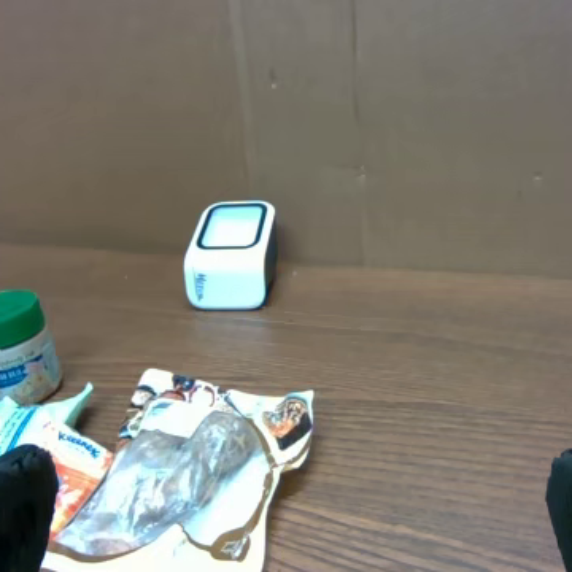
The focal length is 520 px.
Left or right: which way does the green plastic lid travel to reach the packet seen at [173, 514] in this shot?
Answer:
right
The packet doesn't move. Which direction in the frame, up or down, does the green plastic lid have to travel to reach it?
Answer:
down
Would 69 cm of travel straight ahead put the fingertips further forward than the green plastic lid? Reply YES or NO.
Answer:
YES
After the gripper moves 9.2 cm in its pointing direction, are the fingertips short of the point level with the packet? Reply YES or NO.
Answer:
YES
